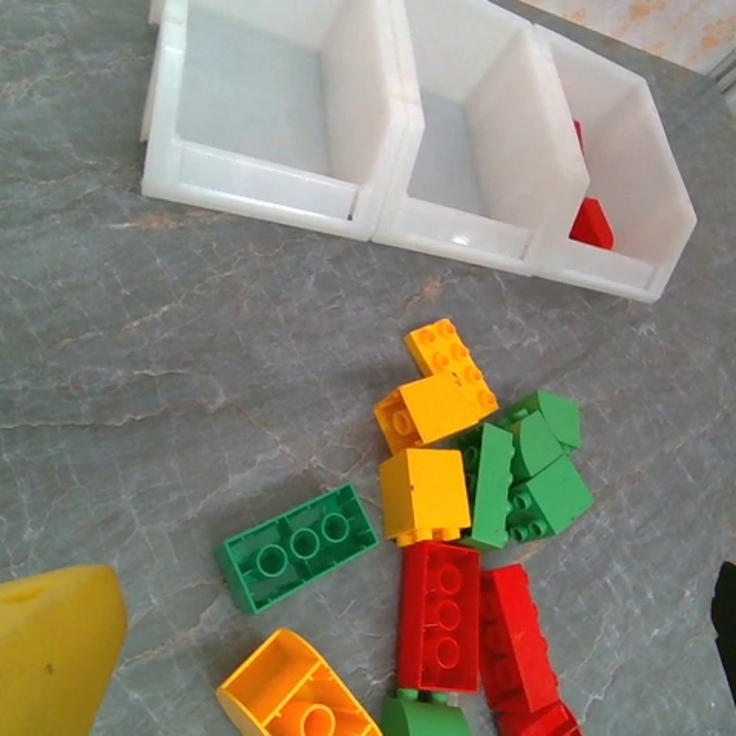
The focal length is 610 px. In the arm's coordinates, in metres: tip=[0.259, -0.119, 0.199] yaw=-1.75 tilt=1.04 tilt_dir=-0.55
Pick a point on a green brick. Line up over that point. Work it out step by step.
Green brick: pixel (301, 546)
Going straight down, the gripper lands at: (171, 647)
Error right in the picture ≈ 0.045 m
Error up in the picture ≈ 0.042 m
Picture right, in the arm's axes = (cos(yaw), sin(yaw)) = (cos(-1.75), sin(-1.75)) = (-0.178, -0.984)
Picture up, in the arm's axes = (-sin(yaw), cos(yaw)) = (0.984, -0.178)
Move = error right × picture right + error up × picture up = 0.045 × (-0.178, -0.984) + 0.042 × (0.984, -0.178) = (0.033, -0.052) m
Goal = tip + move = (0.259, -0.119) + (0.033, -0.052) = (0.292, -0.171) m
Length of the move = √(0.033² + (-0.052)²) = 0.062 m
Already lined up (within 0.02 m)? 0.062 ≥ 0.02, so no
